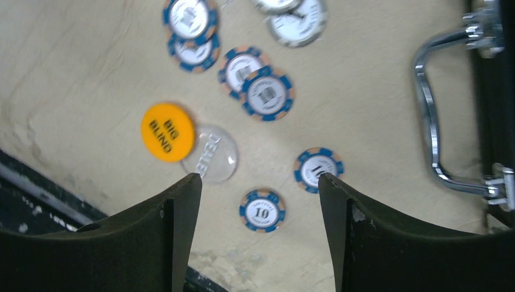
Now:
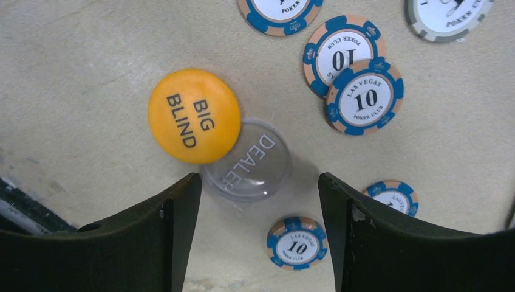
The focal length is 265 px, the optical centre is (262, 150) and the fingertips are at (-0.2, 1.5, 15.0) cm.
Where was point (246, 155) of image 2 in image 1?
[205, 150]
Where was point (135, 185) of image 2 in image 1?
[146, 186]
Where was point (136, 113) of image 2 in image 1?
[136, 137]
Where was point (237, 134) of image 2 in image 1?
[192, 137]
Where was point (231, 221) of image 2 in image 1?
[211, 202]
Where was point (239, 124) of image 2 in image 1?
[192, 130]
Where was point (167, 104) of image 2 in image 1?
[150, 127]
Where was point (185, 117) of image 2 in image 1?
[161, 133]
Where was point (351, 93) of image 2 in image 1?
[255, 93]
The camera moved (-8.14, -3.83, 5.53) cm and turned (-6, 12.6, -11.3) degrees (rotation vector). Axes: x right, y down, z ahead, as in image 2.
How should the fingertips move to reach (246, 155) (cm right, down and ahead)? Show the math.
Same point in image 1: (205, 150)
Lens distortion: small
Corrected for the turn = (205, 150) rotated by (6, -12.6, 11.3) degrees = (144, 103)
Disparity in x = 144 - 246 = -102 px
Pixels from centre = 144 - 262 = -118 px
Depth = (focal length * move right - pixels from centre * move ahead) / disparity = (265 * (-8.14) - (-118) * 5.53) / (-102) = (-2157.1 - (-652.54)) / (-102) = -1504.56 / (-102) = 14.8 cm
Right of the camera = (x - centre x) * depth / focal length = (246 - 262) * 14.8 / 265 = -0.9 cm
Down from the camera = (y - centre y) * depth / focal length = (155 - 150) * 14.8 / 265 = 0.3 cm
Offset = (right, down, depth) - fingertips = (-0.9, 0.3, 14.8) - (-0.2, 1.5, 15.0) = (-0.7, -1.2, -0.2) cm
Between the fingers? maybe
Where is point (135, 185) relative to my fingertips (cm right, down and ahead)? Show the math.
Same point in image 1: (146, 186)
Lens distortion: small
Corrected for the turn = (146, 186) rotated by (6, -12.6, 11.3) degrees = (66, 128)
Disparity in x = 66 - 135 = -69 px
Pixels from centre = 66 - 262 = -196 px
Depth = (focal length * move right - pixels from centre * move ahead) / disparity = (265 * (-8.14) - (-196) * 5.53) / (-69) = (-2157.1 - (-1083.88)) / (-69) = -1073.22 / (-69) = 15.6 cm
Right of the camera = (x - centre x) * depth / focal length = (135 - 262) * 15.6 / 265 = -7.5 cm
Down from the camera = (y - centre y) * depth / focal length = (185 - 150) * 15.6 / 265 = 2.1 cm
Offset = (right, down, depth) - fingertips = (-7.5, 2.1, 15.6) - (-0.2, 1.5, 15.0) = (-7.3, 0.6, 0.6) cm
Between the fingers? no
